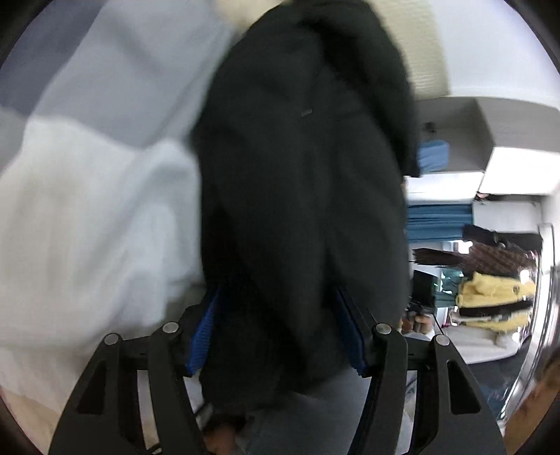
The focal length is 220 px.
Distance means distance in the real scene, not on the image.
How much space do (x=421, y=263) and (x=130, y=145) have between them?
1.67 metres

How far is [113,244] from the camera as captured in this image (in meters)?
0.07

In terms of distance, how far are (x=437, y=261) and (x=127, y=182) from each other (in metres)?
1.64

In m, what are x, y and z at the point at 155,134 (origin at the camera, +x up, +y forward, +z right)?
(0.049, 0.089, -0.063)

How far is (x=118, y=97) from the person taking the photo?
0.223 feet

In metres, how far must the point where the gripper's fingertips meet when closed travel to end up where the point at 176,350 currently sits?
0.08

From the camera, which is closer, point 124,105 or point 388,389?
point 388,389

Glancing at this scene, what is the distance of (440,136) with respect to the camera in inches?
51.97

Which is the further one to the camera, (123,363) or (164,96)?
(164,96)

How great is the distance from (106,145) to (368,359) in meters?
0.14

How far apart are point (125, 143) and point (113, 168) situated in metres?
0.01

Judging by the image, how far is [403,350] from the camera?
5.9 cm

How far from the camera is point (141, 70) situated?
7.2 cm

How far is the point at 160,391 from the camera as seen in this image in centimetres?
4.3

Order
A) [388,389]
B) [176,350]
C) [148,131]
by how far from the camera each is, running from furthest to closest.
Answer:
[148,131] → [176,350] → [388,389]

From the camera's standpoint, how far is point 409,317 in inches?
19.97

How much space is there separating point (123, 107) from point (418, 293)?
712 millimetres

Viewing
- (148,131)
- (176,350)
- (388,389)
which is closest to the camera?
(388,389)

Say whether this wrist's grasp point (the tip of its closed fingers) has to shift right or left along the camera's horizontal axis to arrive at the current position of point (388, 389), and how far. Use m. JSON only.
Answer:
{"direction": "right", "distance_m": 0.033}

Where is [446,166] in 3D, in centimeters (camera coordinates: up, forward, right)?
(50.9, 127.1, 134.6)

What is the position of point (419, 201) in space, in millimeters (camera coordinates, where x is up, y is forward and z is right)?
(304, 1928, 1513)

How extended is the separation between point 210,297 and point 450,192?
2251 millimetres

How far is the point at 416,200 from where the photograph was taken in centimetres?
192.6

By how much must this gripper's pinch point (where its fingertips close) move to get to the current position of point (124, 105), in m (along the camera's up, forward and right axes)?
(0.096, -0.059, -0.075)

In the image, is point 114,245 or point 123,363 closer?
point 123,363

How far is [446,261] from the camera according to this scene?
1.12 m
